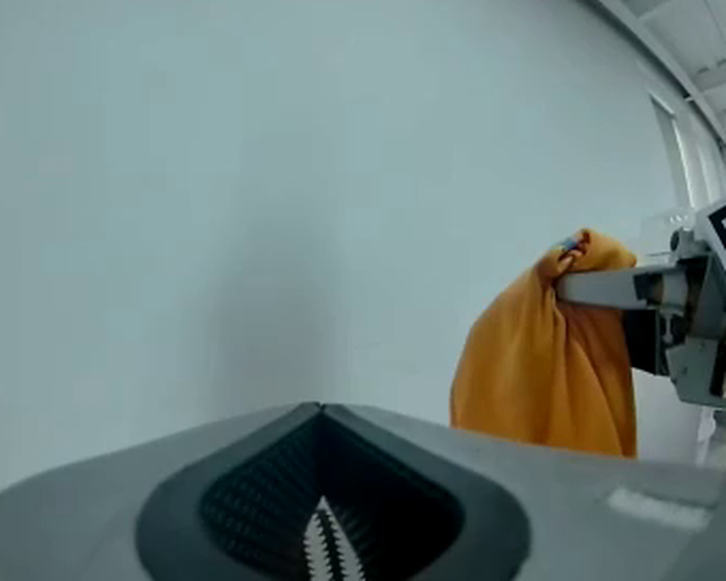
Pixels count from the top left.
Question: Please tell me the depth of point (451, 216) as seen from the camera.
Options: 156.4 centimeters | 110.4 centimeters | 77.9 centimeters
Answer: 77.9 centimeters

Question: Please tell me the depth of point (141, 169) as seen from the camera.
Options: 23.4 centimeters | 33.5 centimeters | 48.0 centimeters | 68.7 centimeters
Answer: 48.0 centimeters

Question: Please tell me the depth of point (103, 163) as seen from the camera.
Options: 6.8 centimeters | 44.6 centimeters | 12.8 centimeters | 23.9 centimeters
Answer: 44.6 centimeters

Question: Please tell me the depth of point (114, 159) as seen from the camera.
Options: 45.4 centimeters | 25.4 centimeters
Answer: 45.4 centimeters

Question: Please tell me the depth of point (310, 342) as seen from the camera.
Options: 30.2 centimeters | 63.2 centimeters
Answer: 63.2 centimeters

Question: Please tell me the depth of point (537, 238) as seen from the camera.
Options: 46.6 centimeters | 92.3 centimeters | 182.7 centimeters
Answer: 92.3 centimeters

